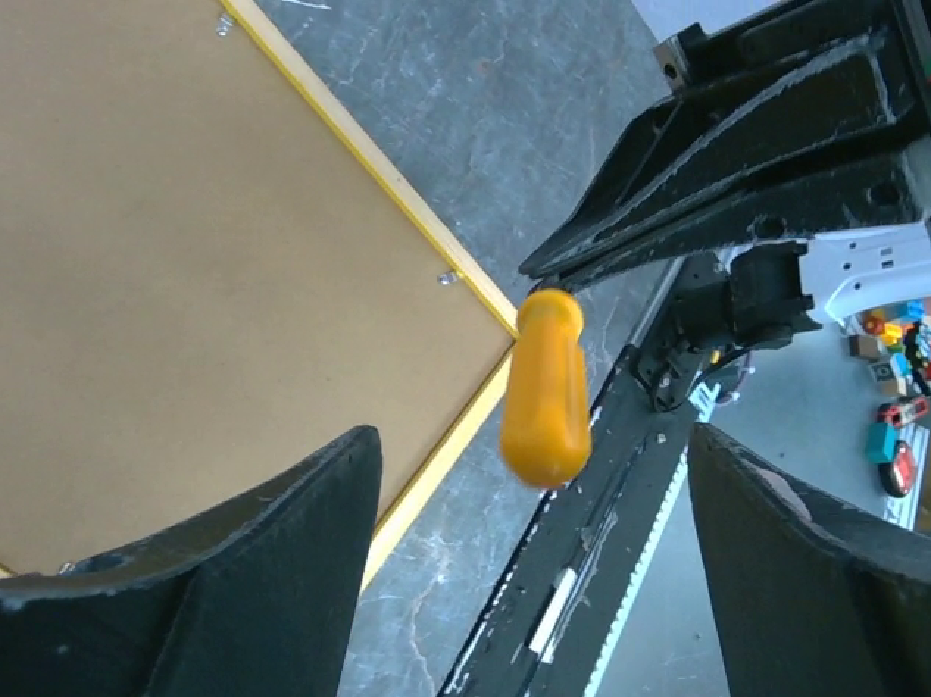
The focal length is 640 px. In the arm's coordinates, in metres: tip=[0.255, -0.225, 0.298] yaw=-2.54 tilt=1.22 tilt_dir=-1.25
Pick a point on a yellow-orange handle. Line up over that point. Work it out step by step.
Yellow-orange handle: at (544, 434)
Spot straight below the gripper: (531, 434)
Offset right in the image: about -0.013 m (measured parallel to the ground, though from here the point appears right of the landing spot)
Offset up in the image: about -0.003 m
Image right, in the arm's axes = (cos(yaw), sin(yaw)) = (cos(-2.54), sin(-2.54)) = (-0.824, -0.566)
Image up, in the arm's axes = (-sin(yaw), cos(yaw)) = (0.566, -0.824)
Move = offset right * image right + offset up * image up = -0.013 * (-0.824, -0.566) + (-0.003) * (0.566, -0.824) = (0.009, 0.010) m
Target = tip + move = (0.255, -0.225) + (0.009, 0.010) = (0.264, -0.215) m
Length of the move = sqrt(0.009^2 + 0.010^2) = 0.013 m
Lined up before the move (within 0.02 m)? 0.013 < 0.02, so yes
